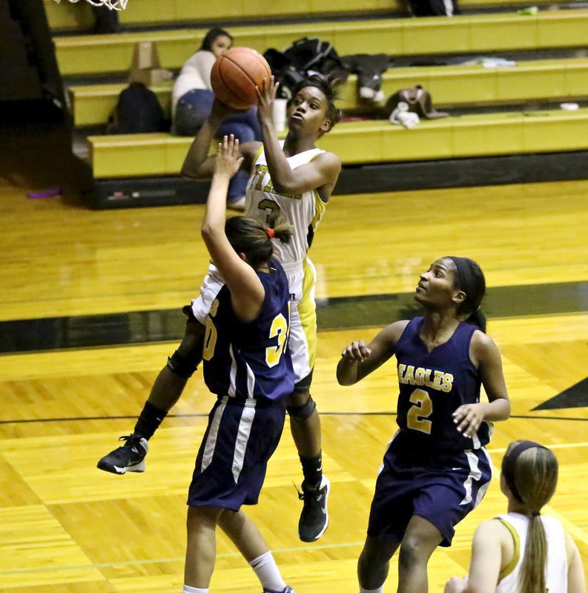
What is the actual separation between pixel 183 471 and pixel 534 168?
11900 millimetres

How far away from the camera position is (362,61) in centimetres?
2162

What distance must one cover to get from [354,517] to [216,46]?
11338mm

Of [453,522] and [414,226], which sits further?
[414,226]

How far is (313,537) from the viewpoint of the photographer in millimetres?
8802

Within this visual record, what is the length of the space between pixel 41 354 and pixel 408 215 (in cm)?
658

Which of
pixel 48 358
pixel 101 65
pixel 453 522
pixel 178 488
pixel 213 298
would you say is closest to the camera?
pixel 453 522

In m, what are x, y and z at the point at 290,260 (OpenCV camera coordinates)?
(-0.01, -0.14, 8.76)

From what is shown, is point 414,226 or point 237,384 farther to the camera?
point 414,226

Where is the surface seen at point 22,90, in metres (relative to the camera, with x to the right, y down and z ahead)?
(-3.23, -2.46, 27.68)

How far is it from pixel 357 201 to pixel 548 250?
3.79 meters

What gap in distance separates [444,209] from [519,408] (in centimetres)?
837

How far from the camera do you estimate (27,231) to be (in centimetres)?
1873

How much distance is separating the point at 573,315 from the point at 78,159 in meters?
10.1

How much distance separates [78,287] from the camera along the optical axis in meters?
15.8

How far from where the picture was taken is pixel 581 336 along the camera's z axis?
13.4 metres

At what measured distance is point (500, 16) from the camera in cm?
2309

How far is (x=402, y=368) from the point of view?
6.95 m

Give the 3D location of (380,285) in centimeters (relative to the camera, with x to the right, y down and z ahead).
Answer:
(57, -8, 1548)

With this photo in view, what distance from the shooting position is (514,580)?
5.44 m

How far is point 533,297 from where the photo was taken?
48.5 feet

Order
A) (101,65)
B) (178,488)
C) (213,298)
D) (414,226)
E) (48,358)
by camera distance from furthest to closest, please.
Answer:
1. (101,65)
2. (414,226)
3. (48,358)
4. (178,488)
5. (213,298)

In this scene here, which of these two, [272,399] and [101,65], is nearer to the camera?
[272,399]
